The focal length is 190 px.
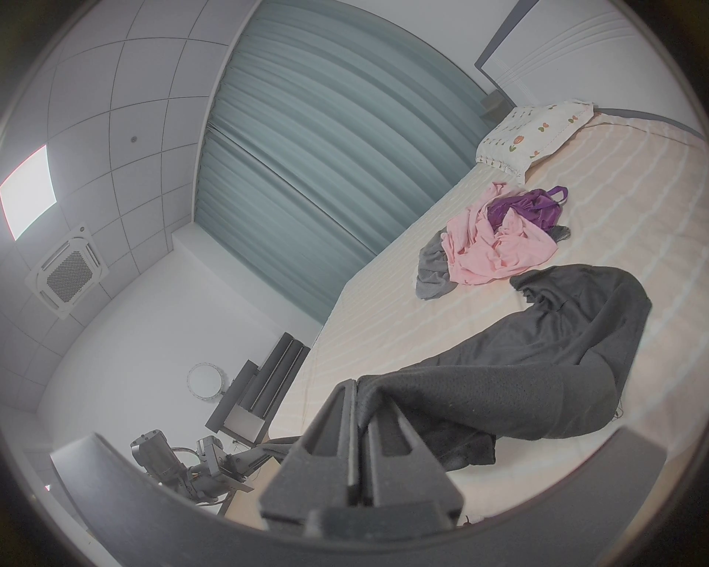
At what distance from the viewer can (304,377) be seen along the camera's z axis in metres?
1.04

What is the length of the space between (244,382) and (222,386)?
0.43m

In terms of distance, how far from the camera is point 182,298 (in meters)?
2.27

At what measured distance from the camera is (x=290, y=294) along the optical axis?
2856mm

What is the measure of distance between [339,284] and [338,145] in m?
1.54

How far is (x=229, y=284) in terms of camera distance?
8.198ft

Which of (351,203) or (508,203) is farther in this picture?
(351,203)

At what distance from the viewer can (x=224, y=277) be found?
8.170 ft

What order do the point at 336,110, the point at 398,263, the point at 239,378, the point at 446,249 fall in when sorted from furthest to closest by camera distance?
1. the point at 239,378
2. the point at 336,110
3. the point at 398,263
4. the point at 446,249

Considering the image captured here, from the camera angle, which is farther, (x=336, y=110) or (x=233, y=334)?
(x=233, y=334)

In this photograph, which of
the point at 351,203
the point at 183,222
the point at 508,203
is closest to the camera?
the point at 508,203

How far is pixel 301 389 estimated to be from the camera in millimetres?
940

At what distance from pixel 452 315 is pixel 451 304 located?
4.0 centimetres

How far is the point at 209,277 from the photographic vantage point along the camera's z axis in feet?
8.19

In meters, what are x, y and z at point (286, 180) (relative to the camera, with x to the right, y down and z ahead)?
(-0.682, -1.042, 1.723)

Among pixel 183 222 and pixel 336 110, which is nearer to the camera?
pixel 336 110

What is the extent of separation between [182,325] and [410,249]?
10.024ft

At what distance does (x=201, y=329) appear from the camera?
7.410 ft

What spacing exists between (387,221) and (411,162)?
0.56 m

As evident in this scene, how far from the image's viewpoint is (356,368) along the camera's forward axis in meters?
0.66

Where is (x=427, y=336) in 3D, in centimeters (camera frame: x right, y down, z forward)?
(19.6, 13.8, 47.8)

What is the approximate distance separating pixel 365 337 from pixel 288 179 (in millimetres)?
1725

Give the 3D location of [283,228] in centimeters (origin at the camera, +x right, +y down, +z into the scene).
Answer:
(-81.8, -64.5, 211.6)
